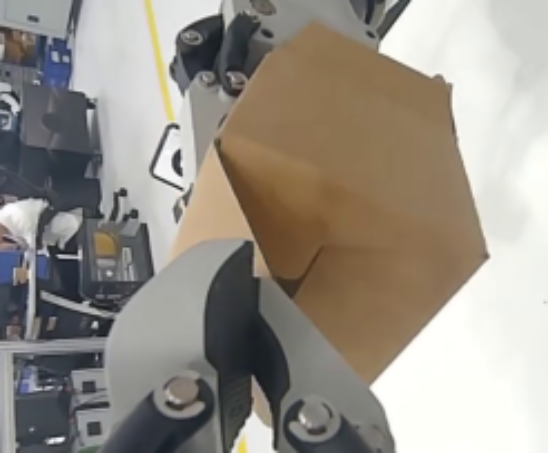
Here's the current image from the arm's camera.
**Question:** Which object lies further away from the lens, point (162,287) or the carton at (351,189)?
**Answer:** carton at (351,189)

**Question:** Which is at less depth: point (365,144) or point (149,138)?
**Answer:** point (365,144)

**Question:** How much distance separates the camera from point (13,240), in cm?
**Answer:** 308.8

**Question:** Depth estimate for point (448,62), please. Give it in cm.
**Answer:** 50.8

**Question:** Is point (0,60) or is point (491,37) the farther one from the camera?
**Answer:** point (0,60)

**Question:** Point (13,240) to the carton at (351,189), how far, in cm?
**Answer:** 339.4

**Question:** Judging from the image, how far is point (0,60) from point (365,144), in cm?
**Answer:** 654.5

